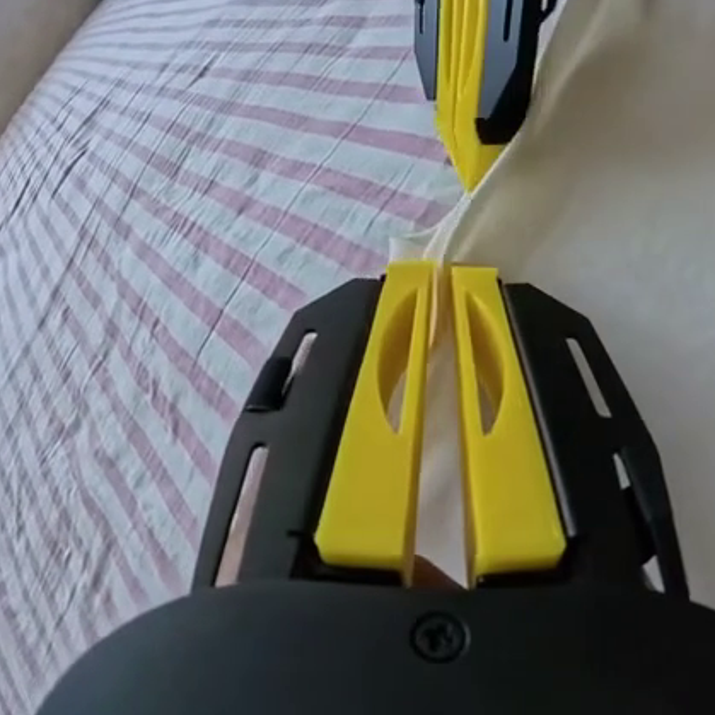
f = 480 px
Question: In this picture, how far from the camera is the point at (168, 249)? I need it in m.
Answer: 0.609 m

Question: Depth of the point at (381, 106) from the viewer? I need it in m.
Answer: 0.470 m

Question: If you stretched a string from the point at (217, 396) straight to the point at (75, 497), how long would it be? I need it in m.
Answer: 0.309 m

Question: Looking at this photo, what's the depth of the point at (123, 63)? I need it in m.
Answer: 1.075 m

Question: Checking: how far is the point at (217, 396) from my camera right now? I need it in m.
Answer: 0.473 m

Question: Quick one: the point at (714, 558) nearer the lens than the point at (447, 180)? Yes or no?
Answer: Yes

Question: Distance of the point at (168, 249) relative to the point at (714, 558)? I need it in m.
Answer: 0.652 m

